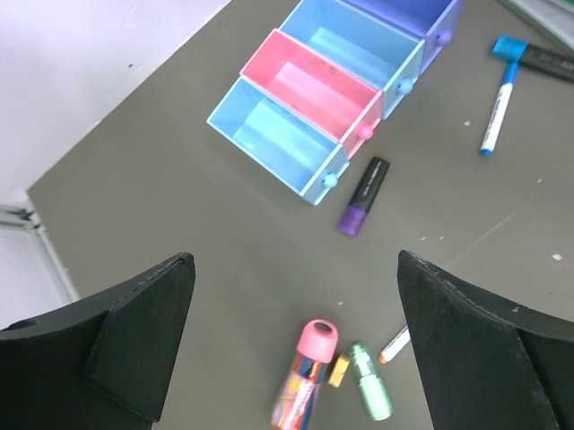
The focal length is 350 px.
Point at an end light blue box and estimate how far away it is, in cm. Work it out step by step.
Position in the image: (298, 154)
Opposite edges: (223, 97), (336, 182)
Size in the image = sqrt((336 - 223)^2 + (182 - 97)^2) = 141 px
Real size: about 18.5 cm
Distance from the camera = focal length * real size / size in the image = 350 * 18.5 / 141 = 45.9 cm
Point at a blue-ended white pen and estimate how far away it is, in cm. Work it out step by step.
Position in the image: (495, 123)
Opposite edges: (484, 156), (514, 62)
Size in the image = sqrt((514 - 484)^2 + (156 - 62)^2) = 99 px
Real size: about 12.4 cm
Distance from the camera = focal length * real size / size in the image = 350 * 12.4 / 99 = 43.8 cm
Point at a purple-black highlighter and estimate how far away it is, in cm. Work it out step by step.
Position in the image: (352, 221)
Opposite edges: (346, 233), (382, 158)
Size in the image = sqrt((382 - 346)^2 + (233 - 158)^2) = 83 px
Real size: about 10.7 cm
Distance from the camera = focal length * real size / size in the image = 350 * 10.7 / 83 = 45.1 cm
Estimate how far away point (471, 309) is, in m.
0.09
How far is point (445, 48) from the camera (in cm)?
46.1
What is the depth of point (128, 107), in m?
0.58
